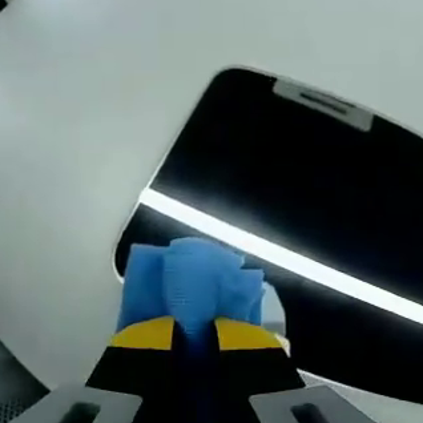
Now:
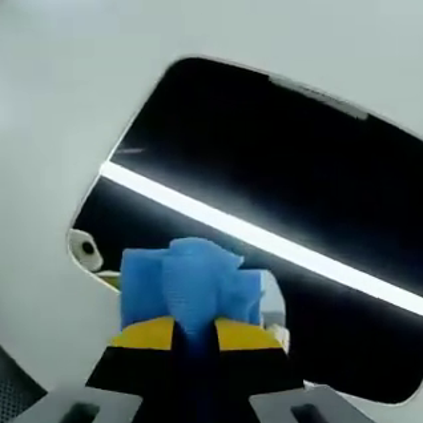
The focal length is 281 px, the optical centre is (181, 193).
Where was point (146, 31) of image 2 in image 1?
[178, 40]
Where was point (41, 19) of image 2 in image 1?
[60, 23]
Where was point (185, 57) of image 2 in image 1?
[228, 68]
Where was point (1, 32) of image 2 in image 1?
[16, 36]
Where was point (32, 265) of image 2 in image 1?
[63, 281]
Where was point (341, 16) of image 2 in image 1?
[366, 33]
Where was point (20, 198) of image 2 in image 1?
[47, 209]
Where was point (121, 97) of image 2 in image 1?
[157, 106]
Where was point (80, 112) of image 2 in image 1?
[112, 120]
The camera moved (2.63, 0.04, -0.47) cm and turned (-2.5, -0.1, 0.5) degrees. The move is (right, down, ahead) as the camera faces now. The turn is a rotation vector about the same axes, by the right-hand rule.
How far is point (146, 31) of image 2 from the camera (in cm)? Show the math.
Match in image 1: (178, 40)
Lens distortion: too large to triangulate
Estimated depth ~ 21.3 cm
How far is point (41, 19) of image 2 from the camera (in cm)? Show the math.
Match in image 1: (60, 23)
Lens distortion: too large to triangulate
Estimated depth ~ 27.6 cm
